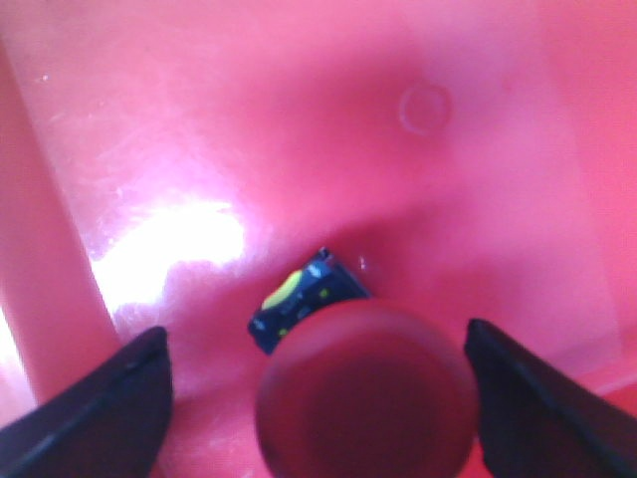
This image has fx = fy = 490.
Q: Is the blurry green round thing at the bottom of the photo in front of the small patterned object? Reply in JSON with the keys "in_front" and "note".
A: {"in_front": true, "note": "The blurry round thing is red, not green."}
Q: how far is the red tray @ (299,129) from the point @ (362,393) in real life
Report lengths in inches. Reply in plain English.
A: A straight line from the point @ (362,393) to the red tray @ (299,129) would be 3.8 inches long.
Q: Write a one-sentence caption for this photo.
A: A small dark object with a yellowish patch lies on a shiny pinkish-red surface, partly hidden behind a blurry round red object.
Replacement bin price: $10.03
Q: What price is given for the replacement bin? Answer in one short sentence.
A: The replacement bin costs $10.03.
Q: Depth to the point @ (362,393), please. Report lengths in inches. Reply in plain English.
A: In this image, the depth of the point @ (362,393) is roughly 3.2 inches.
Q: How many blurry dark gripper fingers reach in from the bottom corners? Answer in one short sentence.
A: There are two dark gripper fingers, one at each bottom corner.
